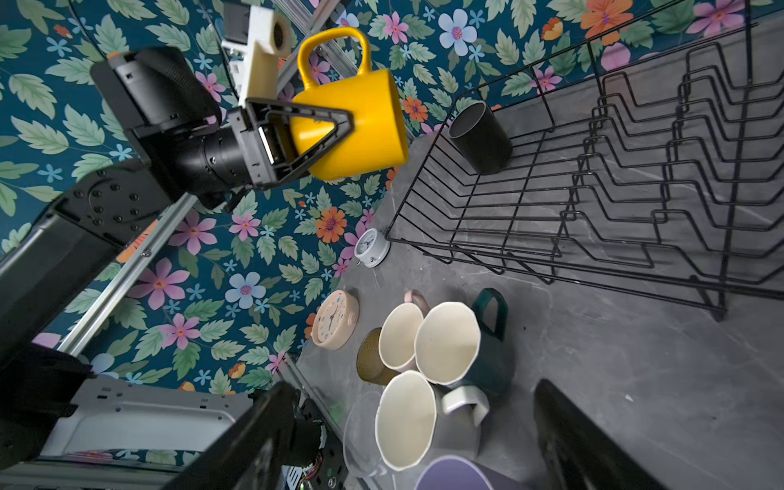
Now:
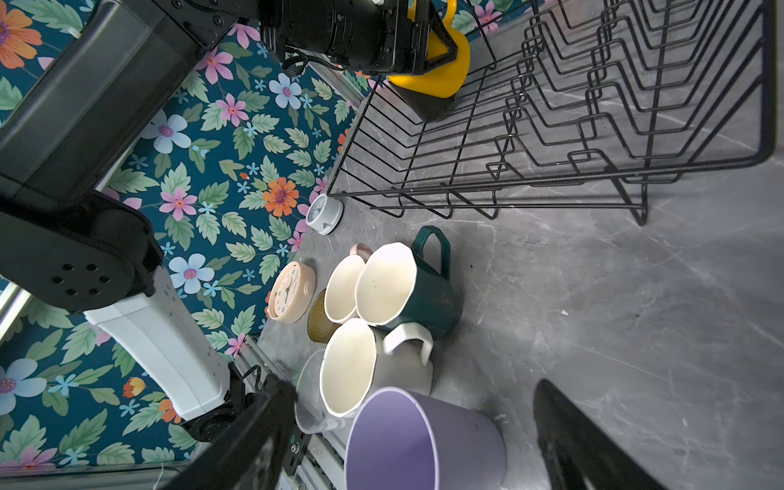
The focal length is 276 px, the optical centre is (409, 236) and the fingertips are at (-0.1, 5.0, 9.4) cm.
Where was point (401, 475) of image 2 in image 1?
out of view
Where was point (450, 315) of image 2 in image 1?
[504, 379]
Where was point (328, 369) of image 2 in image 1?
[384, 418]
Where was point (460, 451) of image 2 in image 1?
out of view
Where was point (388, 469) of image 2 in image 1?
out of view
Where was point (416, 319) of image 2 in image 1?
[475, 383]
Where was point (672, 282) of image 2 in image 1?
[754, 390]
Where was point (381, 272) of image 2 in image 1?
[441, 329]
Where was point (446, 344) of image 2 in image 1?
[496, 406]
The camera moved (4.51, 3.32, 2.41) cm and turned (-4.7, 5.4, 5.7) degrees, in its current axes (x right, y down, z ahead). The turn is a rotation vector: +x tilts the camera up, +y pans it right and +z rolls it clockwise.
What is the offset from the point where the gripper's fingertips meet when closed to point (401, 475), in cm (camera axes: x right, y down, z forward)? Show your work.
In image 1: out of view, so can't triangulate
Depth ≈ 23.4 cm
Right of the camera ≈ -0.8 cm
Down from the camera ≈ 19.1 cm
From the fingertips = (right, down, depth) − fingertips = (-0.8, 19.1, 23.4) − (-0.1, 5.0, 9.4) = (-0.7, 14.1, 14.0) cm
Would closing now pinch that exact spot? no
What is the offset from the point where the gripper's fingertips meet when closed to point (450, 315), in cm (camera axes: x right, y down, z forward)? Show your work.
In image 1: (504, 379)
Lens distortion: small
With the camera's turn undone = (504, 379) rotated by (4.7, -5.4, -5.7) degrees = (485, 340)
Parallax in x = 485 − 450 = 35 px
Pixels from centre = 485 − 409 = 76 px
Depth = (focal length × move right − pixels from centre × move ahead) ÷ parallax = (276 × 4.51 − 76 × 2.41) ÷ 35 = (1244.76 − 183.16) ÷ 35 = 1061.6 ÷ 35 = 30.3 cm
Right of the camera ≈ 4.5 cm
Down from the camera ≈ 8.2 cm
From the fingertips = (right, down, depth) − fingertips = (4.5, 8.2, 30.3) − (-0.1, 5.0, 9.4) = (4.6, 3.2, 20.9) cm
Would closing now pinch that exact spot? no
